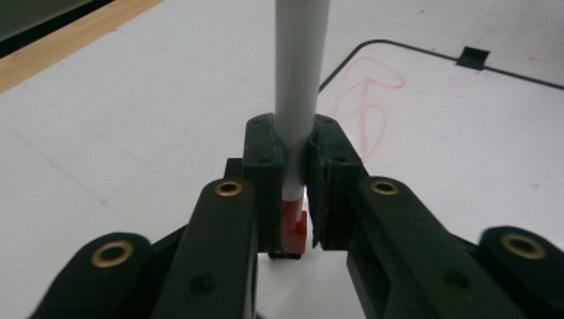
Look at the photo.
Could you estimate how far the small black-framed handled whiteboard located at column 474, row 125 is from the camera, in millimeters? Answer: About 180mm
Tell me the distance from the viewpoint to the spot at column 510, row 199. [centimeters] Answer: About 14.9cm
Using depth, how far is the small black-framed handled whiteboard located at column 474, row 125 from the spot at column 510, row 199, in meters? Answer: About 0.049m
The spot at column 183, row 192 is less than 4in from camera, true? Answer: No
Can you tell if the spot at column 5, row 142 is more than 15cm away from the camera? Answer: Yes
